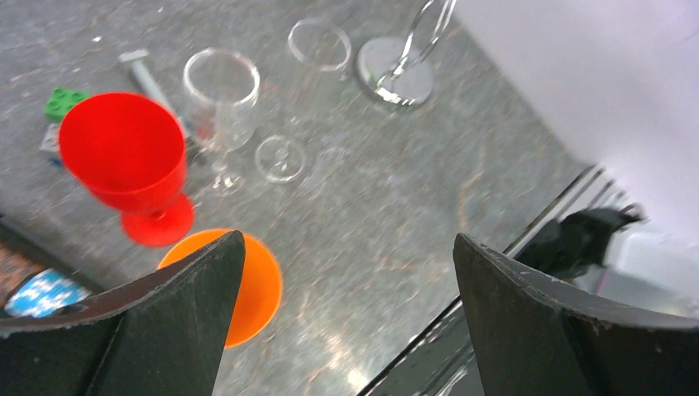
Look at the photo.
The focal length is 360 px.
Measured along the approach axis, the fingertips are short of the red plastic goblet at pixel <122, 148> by 15.4 cm.
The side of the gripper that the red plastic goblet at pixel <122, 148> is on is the left.
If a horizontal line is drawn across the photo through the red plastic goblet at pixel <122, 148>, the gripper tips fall below it.
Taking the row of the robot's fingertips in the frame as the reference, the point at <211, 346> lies below it.
